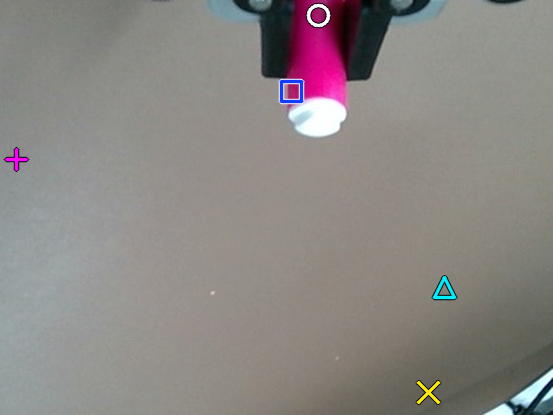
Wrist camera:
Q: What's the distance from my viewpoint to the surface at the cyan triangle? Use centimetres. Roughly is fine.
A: 47
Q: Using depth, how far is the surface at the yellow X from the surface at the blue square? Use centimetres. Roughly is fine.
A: 46
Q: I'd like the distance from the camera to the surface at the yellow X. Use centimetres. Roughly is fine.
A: 54
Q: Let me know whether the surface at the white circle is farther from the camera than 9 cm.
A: Yes
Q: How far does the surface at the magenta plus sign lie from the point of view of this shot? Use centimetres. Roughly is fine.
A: 37
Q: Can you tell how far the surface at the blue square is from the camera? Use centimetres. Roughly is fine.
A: 15
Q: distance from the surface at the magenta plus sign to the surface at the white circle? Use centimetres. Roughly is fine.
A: 28
